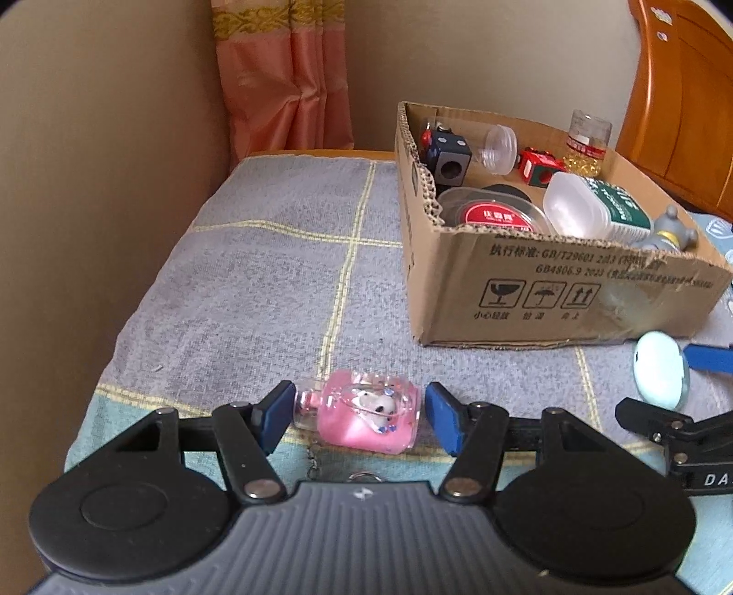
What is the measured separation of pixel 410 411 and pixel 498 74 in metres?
0.858

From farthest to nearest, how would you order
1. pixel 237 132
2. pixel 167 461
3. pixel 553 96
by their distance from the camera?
pixel 553 96 → pixel 237 132 → pixel 167 461

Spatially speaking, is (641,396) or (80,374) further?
(80,374)

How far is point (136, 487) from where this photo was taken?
2.01 inches

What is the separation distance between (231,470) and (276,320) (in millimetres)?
129

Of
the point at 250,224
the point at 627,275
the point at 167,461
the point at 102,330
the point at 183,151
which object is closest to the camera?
the point at 167,461

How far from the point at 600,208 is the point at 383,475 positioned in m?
0.222

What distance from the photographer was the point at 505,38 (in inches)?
22.39

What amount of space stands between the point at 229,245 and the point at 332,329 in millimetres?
106

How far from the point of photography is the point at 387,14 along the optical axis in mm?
580

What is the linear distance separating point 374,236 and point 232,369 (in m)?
0.139

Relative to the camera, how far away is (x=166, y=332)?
0.574 ft

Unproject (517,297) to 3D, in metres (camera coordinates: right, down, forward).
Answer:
(0.074, -0.005, 0.152)

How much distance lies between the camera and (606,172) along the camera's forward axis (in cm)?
29.5

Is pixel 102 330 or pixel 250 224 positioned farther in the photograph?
pixel 102 330

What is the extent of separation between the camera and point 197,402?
0.151 meters

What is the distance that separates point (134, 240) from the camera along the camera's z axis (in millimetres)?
413

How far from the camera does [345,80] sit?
1.888 ft

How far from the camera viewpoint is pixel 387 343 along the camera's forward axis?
0.596ft

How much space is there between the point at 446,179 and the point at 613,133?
0.827m

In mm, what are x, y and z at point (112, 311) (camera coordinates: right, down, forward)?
(-353, 6, 386)

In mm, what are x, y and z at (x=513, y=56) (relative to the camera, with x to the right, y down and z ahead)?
(364, -606, 599)

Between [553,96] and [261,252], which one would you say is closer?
[261,252]
